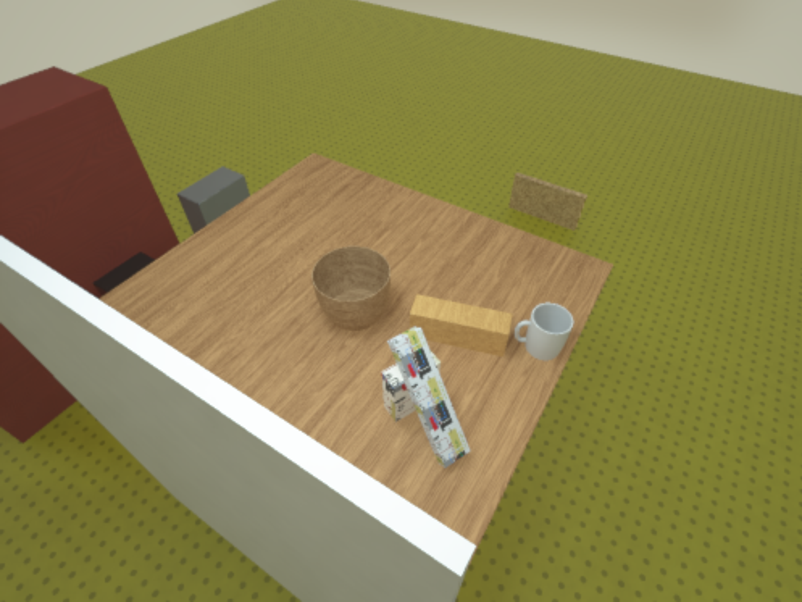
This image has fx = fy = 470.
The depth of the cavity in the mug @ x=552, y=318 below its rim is 9 centimetres.
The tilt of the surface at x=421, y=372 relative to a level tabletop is 48°.
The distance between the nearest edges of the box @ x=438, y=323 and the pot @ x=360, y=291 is 6 centimetres.
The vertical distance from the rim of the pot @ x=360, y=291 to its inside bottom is 12 centimetres.
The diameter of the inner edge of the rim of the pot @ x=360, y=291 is 16 centimetres.
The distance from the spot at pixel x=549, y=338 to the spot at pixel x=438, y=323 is 23 centimetres.
